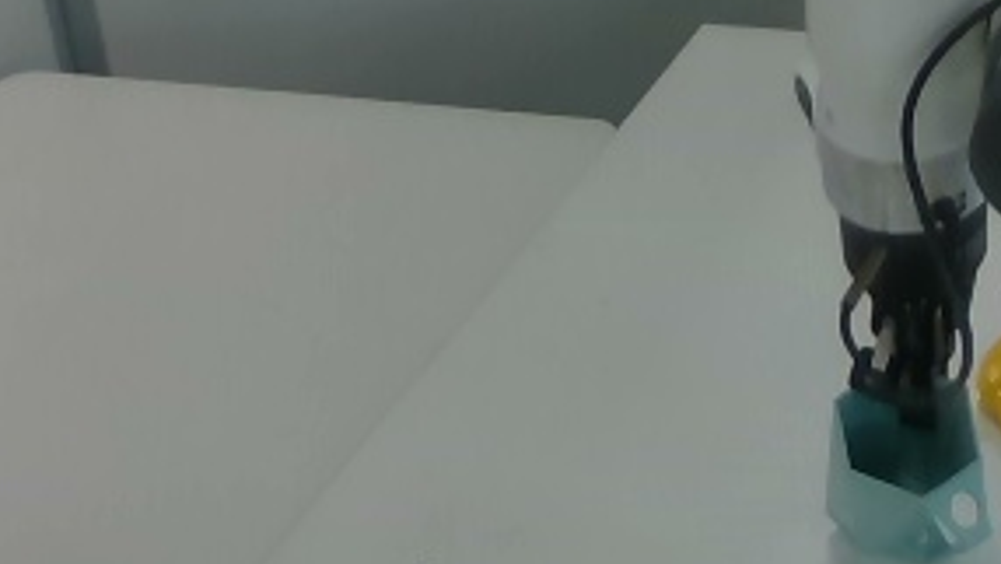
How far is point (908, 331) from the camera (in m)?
1.098
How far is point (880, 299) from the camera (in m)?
1.088
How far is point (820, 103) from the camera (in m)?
1.010
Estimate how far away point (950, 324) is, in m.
1.148
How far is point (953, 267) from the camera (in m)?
1.067
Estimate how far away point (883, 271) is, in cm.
106.9
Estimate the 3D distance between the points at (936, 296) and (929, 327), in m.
0.039
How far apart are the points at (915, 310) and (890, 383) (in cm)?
3.9
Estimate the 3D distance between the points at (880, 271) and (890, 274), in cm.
0.6
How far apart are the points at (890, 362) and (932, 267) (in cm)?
6.3
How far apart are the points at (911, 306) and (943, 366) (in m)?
0.101
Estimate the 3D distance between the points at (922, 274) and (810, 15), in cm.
15.9
